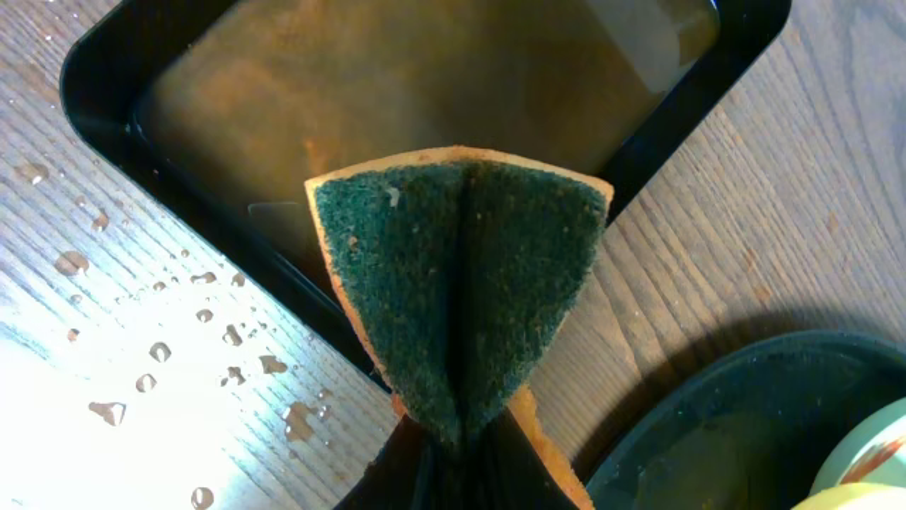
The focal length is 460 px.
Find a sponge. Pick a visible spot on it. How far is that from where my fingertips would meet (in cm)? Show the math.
Where the fingertips would meet: pixel (452, 418), depth ≈ 9.5 cm
Sponge: pixel (460, 227), depth ≈ 7.9 cm
Ahead = object depth - fingertip depth = 7.9 - 9.5 = -1.6 cm
Right of the fingertips ≈ 0.2 cm
Down from the fingertips ≈ -3.9 cm
Straight-line distance = √(ahead² + right² + down²) = √((-1.6)² + 0.2² + (-3.9)²) = 4.2 cm
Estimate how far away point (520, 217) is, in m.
0.076
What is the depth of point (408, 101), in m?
0.216
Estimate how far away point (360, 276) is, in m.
0.072
